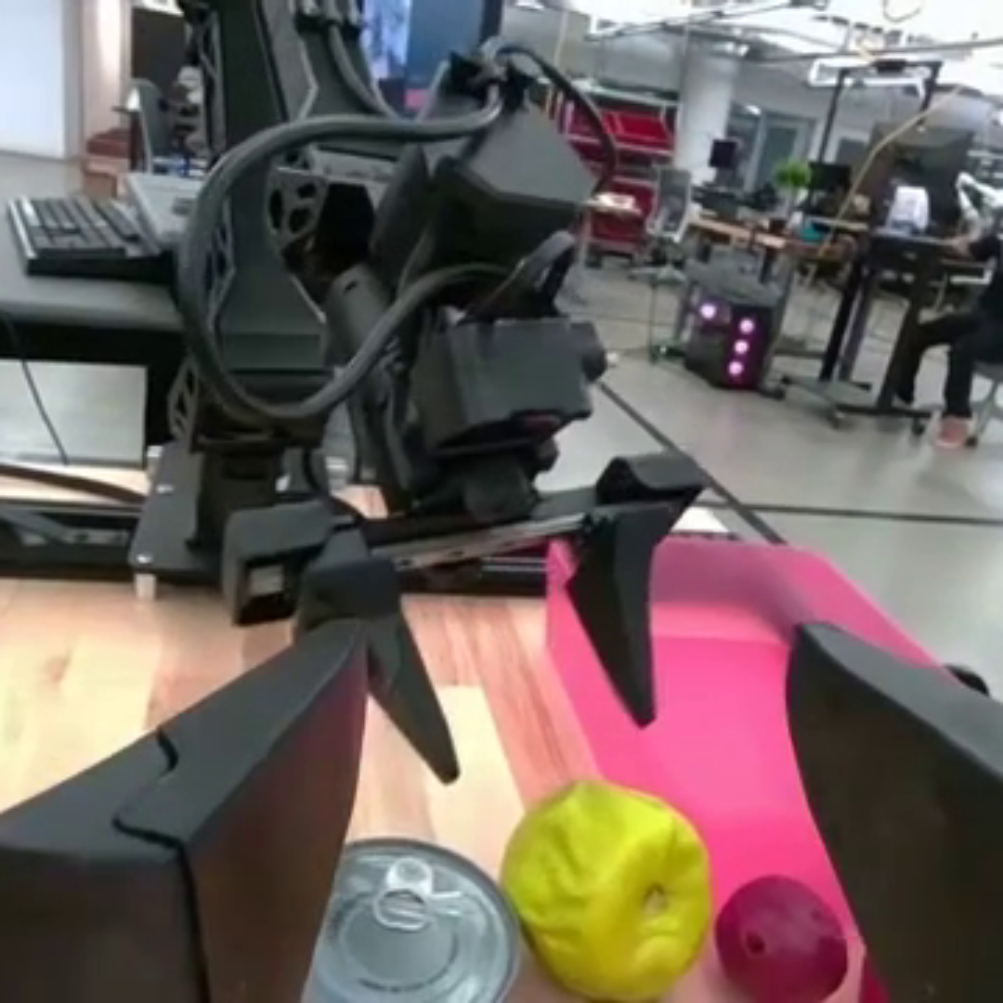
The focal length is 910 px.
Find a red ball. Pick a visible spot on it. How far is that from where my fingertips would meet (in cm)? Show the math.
Where the fingertips would meet: pixel (578, 657), depth ≈ 10.9 cm
Red ball: pixel (778, 931), depth ≈ 32.5 cm
Forward = object depth - fingertip depth = 32.5 - 10.9 = 21.6 cm
Right of the fingertips ≈ 9.4 cm
Down from the fingertips ≈ 13.7 cm
Straight-line distance = √(forward² + right² + down²) = √(21.6² + 9.4² + 13.7²) = 27.3 cm
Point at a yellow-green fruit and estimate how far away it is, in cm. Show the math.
Pixel: (605, 859)
Edge pixels: (508, 892), (709, 892)
Span in the image = 709 - 508 = 201 px
Physical span ≈ 7.1 cm
Distance from the camera = focal length · physical span / span in the image = 910 · 7.1 / 201 = 32.1 cm
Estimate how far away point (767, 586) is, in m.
0.603
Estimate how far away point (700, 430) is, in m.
4.068
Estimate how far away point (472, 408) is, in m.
0.281
